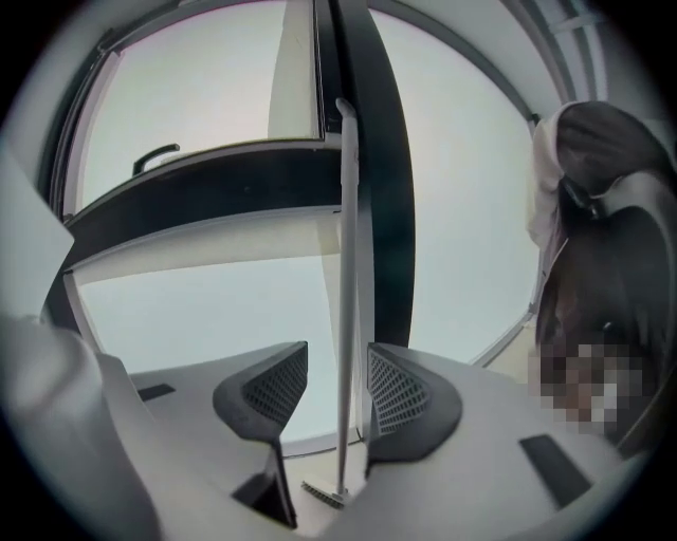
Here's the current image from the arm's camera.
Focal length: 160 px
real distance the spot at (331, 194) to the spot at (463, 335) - 67.5 cm
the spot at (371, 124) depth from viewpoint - 17.5 cm
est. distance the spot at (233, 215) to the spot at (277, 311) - 19.7 cm
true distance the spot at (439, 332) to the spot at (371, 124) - 55.5 cm
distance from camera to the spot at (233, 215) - 19.6 cm
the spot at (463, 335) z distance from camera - 49.4 cm
